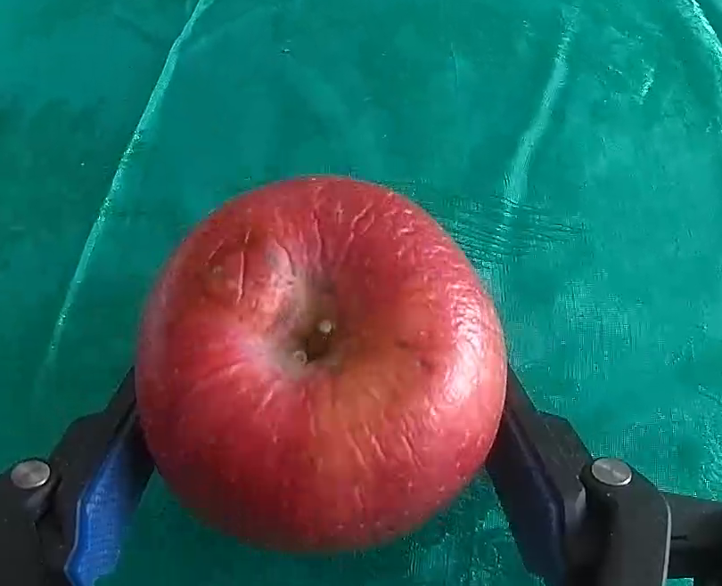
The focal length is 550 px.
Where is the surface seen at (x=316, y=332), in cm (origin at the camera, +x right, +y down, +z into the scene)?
(-0.6, 0.6, 7.9)

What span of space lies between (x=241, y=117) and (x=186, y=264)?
0.116 m

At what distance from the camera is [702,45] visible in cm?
17.6

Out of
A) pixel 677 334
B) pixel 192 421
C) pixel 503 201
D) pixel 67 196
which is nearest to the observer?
pixel 192 421

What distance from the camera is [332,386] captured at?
0.075m

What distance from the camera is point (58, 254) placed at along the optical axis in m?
0.161

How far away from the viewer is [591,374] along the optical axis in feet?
0.409

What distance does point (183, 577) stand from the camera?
0.364 ft

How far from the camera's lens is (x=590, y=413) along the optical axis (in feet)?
0.394

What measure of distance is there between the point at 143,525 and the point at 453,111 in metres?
0.153

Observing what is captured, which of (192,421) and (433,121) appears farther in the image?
(433,121)

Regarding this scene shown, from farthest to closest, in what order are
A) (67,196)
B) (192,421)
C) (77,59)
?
(77,59), (67,196), (192,421)

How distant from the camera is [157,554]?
0.374ft

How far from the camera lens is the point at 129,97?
0.644 ft

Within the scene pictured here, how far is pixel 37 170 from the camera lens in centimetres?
18.3

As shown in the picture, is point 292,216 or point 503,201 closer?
point 292,216

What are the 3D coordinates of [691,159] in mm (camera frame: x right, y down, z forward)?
(108, -39, 151)

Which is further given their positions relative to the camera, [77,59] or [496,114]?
[77,59]

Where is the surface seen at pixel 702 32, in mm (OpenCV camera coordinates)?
(149, -104, 180)

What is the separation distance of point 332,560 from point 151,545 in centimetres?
4.3

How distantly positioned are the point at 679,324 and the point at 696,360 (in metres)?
0.011

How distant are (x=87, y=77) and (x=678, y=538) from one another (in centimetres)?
26.0

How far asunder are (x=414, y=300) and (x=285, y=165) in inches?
3.98
